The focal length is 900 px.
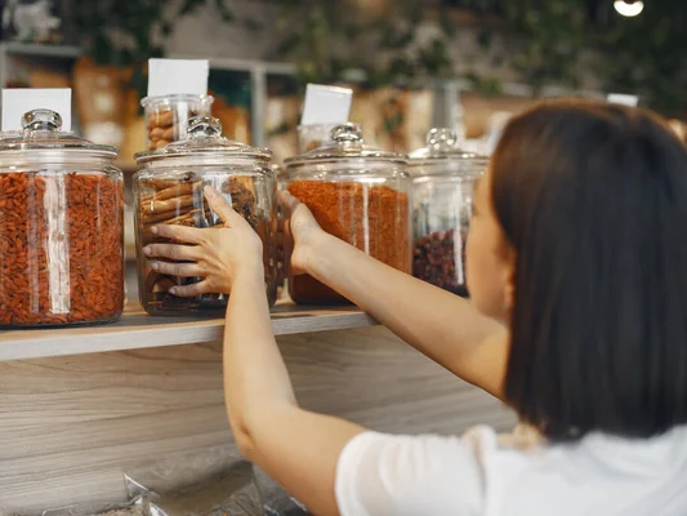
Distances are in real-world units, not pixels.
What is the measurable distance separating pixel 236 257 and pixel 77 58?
255 centimetres

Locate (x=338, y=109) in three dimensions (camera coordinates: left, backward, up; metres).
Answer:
(0.01, -1.55, 0.26)

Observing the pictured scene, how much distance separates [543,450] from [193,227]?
20.1 inches

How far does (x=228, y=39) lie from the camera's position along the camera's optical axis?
4.03 m

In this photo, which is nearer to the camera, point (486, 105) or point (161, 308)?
point (161, 308)

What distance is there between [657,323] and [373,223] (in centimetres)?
53

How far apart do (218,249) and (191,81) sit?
348 mm

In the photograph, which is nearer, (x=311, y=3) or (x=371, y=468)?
(x=371, y=468)

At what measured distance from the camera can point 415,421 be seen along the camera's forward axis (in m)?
1.65

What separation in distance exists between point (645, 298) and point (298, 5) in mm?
3537

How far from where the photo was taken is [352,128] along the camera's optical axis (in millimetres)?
1354

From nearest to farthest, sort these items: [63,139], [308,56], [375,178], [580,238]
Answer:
[580,238] → [63,139] → [375,178] → [308,56]

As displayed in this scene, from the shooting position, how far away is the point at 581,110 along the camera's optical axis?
90 centimetres

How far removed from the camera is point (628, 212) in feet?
2.78

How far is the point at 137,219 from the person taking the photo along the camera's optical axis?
1.18 meters

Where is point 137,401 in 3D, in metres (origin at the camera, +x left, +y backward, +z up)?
(0.30, -1.32, -0.21)

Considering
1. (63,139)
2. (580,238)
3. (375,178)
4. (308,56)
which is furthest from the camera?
(308,56)

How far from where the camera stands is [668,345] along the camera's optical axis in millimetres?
860

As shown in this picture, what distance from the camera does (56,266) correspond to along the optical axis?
3.37ft

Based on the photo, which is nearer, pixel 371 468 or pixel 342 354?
pixel 371 468

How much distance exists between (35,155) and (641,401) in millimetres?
708

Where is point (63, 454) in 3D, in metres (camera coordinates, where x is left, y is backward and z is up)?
(0.39, -1.26, -0.28)

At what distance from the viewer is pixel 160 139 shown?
4.35 feet
